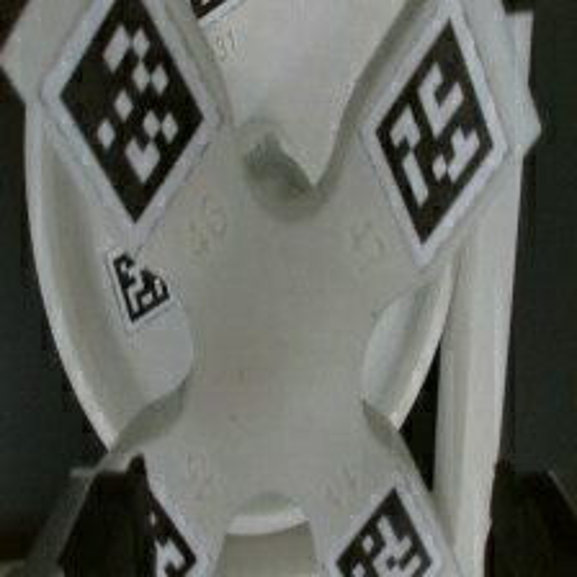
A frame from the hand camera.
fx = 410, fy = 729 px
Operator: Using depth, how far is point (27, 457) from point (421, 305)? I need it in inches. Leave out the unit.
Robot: 8.4
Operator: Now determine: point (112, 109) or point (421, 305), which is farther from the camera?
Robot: point (421, 305)
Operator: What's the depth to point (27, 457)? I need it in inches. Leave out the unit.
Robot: 8.3
